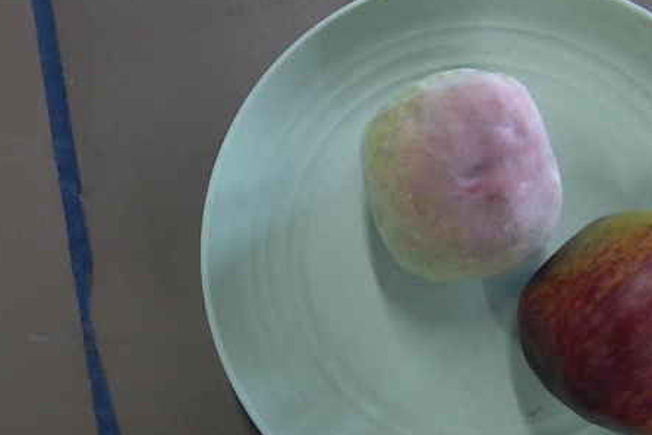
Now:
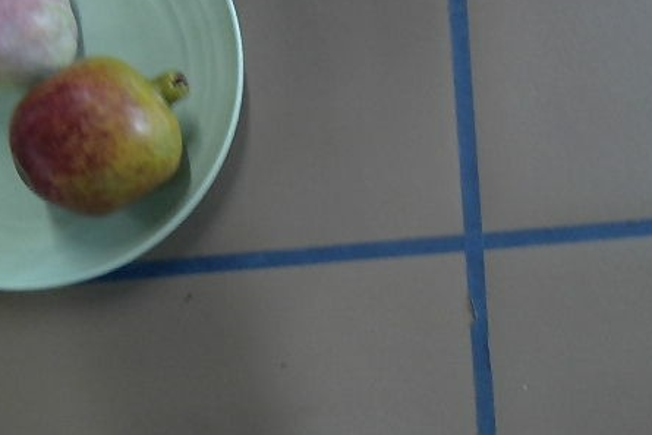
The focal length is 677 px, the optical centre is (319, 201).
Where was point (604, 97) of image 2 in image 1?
out of view
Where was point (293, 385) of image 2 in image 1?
out of view
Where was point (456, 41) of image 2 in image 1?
out of view
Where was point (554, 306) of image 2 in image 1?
out of view
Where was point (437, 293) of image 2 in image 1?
out of view
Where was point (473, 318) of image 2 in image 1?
out of view
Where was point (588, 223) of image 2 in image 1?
out of view
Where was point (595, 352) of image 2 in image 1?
out of view
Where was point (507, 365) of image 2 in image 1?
out of view
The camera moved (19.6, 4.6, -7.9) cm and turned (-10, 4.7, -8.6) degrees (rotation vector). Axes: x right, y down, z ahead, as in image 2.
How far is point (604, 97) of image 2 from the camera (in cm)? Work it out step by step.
In image 1: out of view, so can't triangulate
Depth by eye ≈ 37.8 cm
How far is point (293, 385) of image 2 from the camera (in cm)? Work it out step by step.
In image 1: out of view, so can't triangulate
Depth by eye ≈ 37.8 cm
